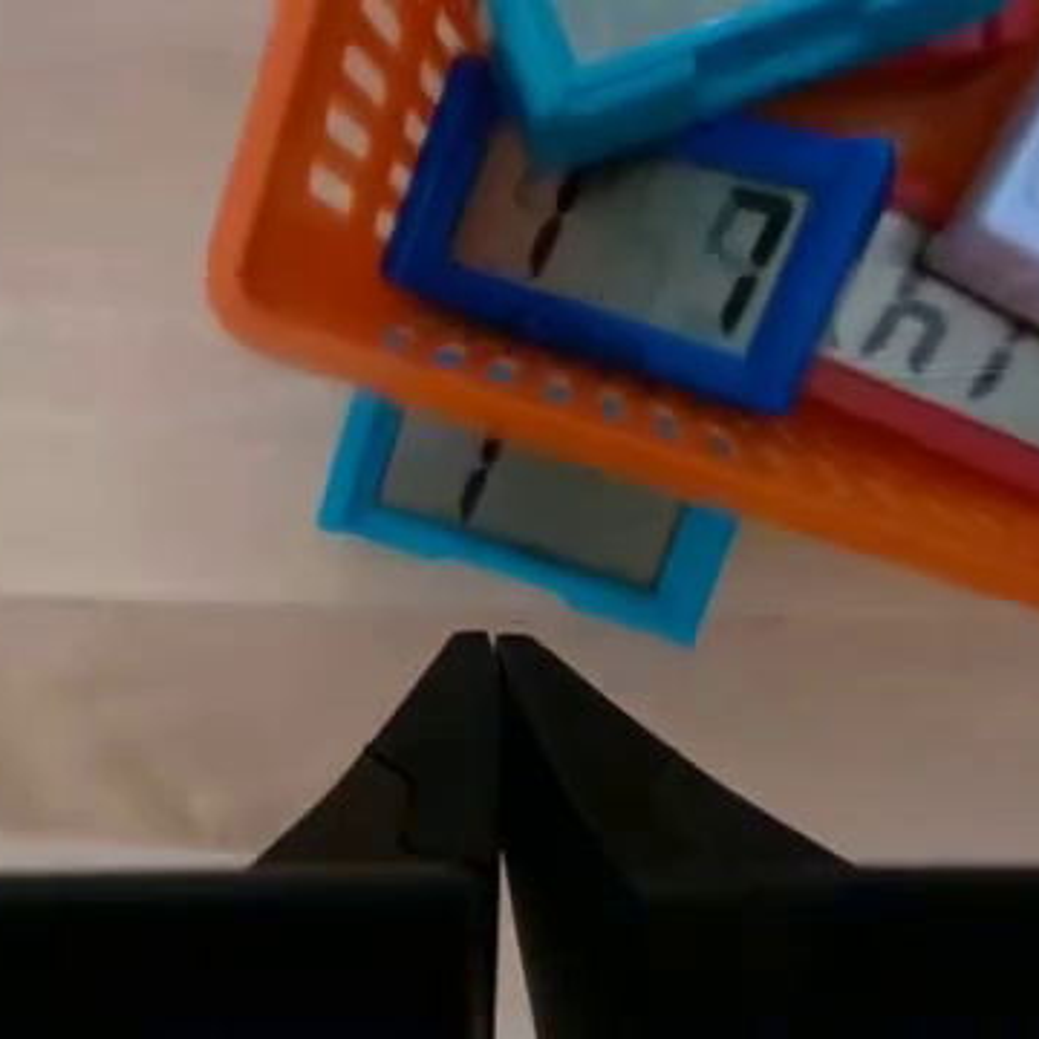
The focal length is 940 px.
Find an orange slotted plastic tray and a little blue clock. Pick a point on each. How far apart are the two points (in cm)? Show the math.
Orange slotted plastic tray: pixel (344, 82), depth ≈ 10.8 cm
Little blue clock: pixel (659, 261), depth ≈ 13.0 cm
Gap in the image plane ≈ 4.5 cm
Depth gap = 13.0 - 10.8 = 2.2 cm
Distance = √(gap in the image plane² + depth gap²) = √(4.5² + 2.2²) = 5.0 cm
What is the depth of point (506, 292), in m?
0.136
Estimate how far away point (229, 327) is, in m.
0.101
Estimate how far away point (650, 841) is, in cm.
6.1
